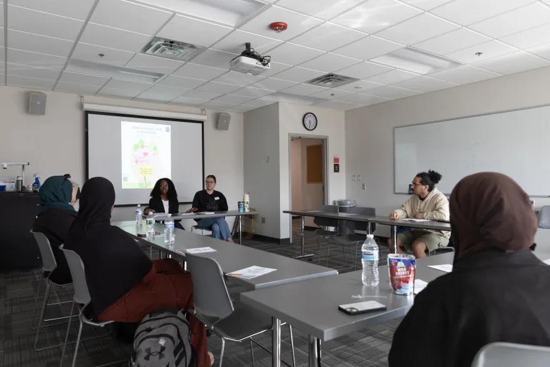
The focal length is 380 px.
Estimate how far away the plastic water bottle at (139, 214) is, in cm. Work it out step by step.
Edge pixels: (138, 204), (138, 224)
Actual span ≈ 22.2 cm
Apparent span = 224 - 204 = 20 px
Distance from the camera = focal length * actual span / apparent span = 380 * 22.2 / 20 = 421.8 cm
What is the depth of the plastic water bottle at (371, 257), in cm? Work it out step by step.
Edge pixels: (370, 234), (370, 286)
Actual span ≈ 22.5 cm
Apparent span = 286 - 234 = 52 px
Distance from the camera = focal length * actual span / apparent span = 380 * 22.5 / 52 = 164.4 cm
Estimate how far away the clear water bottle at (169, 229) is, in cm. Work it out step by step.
Edge pixels: (169, 213), (169, 244)
Actual span ≈ 24.4 cm
Apparent span = 244 - 213 = 31 px
Distance from the camera = focal length * actual span / apparent span = 380 * 24.4 / 31 = 299.1 cm
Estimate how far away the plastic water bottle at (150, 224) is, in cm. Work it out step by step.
Edge pixels: (150, 211), (151, 240)
Actual span ≈ 24.1 cm
Apparent span = sqrt((151 - 150)^2 + (240 - 211)^2) = 29 px
Distance from the camera = focal length * actual span / apparent span = 380 * 24.1 / 29 = 315.8 cm
